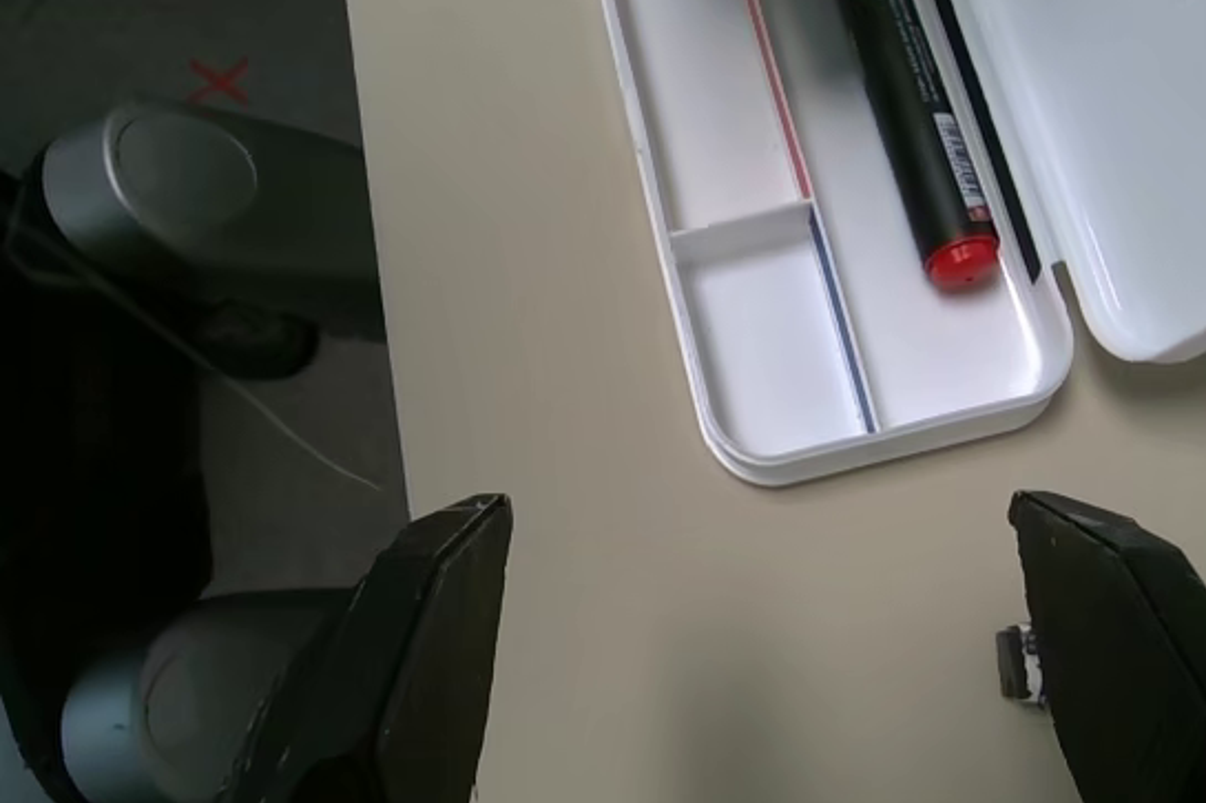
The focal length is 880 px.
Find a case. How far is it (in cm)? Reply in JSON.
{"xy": [1187, 116], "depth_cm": 17.7}
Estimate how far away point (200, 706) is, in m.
0.329
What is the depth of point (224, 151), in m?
0.397
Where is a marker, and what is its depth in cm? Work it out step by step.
Pixel: (937, 178)
Endpoints: (877, 121), (945, 99)
Span in the image = sqrt((945 - 877)^2 + (121 - 99)^2) = 71 px
Real span: about 1.7 cm
Depth = focal length * real span / span in the image = 880 * 1.7 / 71 = 21.1 cm
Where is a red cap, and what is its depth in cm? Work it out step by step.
Pixel: (961, 264)
Endpoints: (927, 275), (996, 252)
Span in the image = sqrt((996 - 927)^2 + (275 - 252)^2) = 73 px
Real span: about 1.7 cm
Depth = focal length * real span / span in the image = 880 * 1.7 / 73 = 20.5 cm
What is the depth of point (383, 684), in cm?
8.0
